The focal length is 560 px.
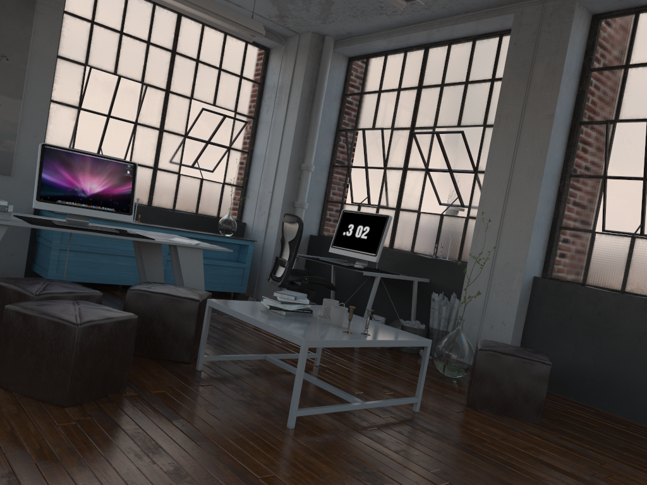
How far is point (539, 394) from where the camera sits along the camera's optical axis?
140 inches

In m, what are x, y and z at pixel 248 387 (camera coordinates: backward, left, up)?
(-3.28, 0.44, -0.76)

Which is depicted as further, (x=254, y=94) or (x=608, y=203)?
(x=254, y=94)

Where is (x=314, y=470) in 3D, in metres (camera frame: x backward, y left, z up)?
(-2.32, 0.04, -0.88)

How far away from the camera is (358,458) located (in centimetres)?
252

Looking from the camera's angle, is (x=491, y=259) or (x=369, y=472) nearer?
(x=369, y=472)

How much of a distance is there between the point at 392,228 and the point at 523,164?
1.78 m

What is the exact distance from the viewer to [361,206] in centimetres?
663

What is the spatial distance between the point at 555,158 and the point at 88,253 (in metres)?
4.36

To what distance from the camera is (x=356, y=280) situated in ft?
20.8

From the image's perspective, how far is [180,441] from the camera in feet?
7.78

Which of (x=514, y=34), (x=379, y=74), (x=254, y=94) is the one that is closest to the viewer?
(x=514, y=34)

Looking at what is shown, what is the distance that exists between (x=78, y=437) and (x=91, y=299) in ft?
3.83

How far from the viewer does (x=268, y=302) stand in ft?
11.0

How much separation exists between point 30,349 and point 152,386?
672 mm

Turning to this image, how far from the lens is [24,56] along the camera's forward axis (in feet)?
17.1

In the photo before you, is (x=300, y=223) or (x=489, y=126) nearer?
(x=300, y=223)

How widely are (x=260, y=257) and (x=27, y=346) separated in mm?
4450

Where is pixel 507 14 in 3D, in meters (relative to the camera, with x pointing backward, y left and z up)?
(-5.02, -1.65, 2.19)

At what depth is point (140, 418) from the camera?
254 centimetres

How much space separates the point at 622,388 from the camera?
4156 millimetres

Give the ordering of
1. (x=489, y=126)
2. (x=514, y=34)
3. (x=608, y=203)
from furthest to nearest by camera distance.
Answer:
(x=489, y=126) → (x=514, y=34) → (x=608, y=203)

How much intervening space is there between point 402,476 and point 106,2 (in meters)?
5.68
